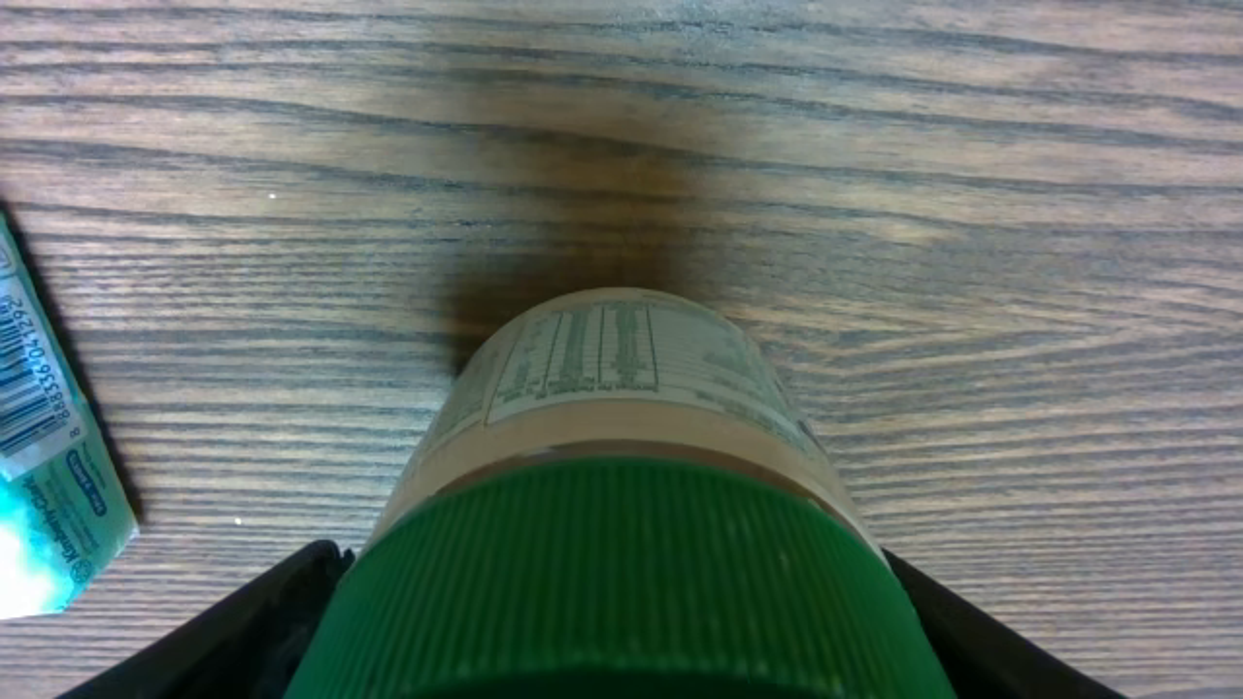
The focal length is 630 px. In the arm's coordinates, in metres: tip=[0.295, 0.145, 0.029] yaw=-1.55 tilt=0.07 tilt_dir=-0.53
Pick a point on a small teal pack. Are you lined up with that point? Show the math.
Small teal pack: pixel (67, 515)
Going straight down, the gripper lands at: (610, 451)
Offset right in the picture: about -0.101 m
Offset up in the picture: about -0.005 m
Picture right, in the arm's axes = (cos(yaw), sin(yaw)) = (cos(-1.55), sin(-1.55)) = (0.021, -1.000)
Picture up, in the arm's axes = (-sin(yaw), cos(yaw)) = (1.000, 0.021)
Move = offset right * picture right + offset up * picture up = -0.101 * (0.021, -1.000) + (-0.005) * (1.000, 0.021) = (-0.007, 0.101) m
Goal = tip + move = (0.295, 0.145) + (-0.007, 0.101) = (0.288, 0.246) m
Length of the move = sqrt((-0.007)^2 + 0.101^2) = 0.101 m
Lined up (within 0.02 m)? 0.101 >= 0.02, so no
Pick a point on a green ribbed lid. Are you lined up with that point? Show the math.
Green ribbed lid: pixel (614, 575)
Going straight down, the gripper lands at: (610, 451)
Offset right in the picture: about -0.001 m
Offset up in the picture: about 0.028 m, after correcting for the viewing angle (in raw pixels, the point is below the landing spot)
Picture right, in the arm's axes = (cos(yaw), sin(yaw)) = (cos(-1.55), sin(-1.55)) = (0.021, -1.000)
Picture up, in the arm's axes = (-sin(yaw), cos(yaw)) = (1.000, 0.021)
Move = offset right * picture right + offset up * picture up = -0.001 * (0.021, -1.000) + 0.028 * (1.000, 0.021) = (0.028, 0.002) m
Goal = tip + move = (0.295, 0.145) + (0.028, 0.002) = (0.323, 0.147) m
Length of the move = sqrt(0.028^2 + 0.002^2) = 0.028 m
Lined up (within 0.02 m)? 0.028 >= 0.02, so no
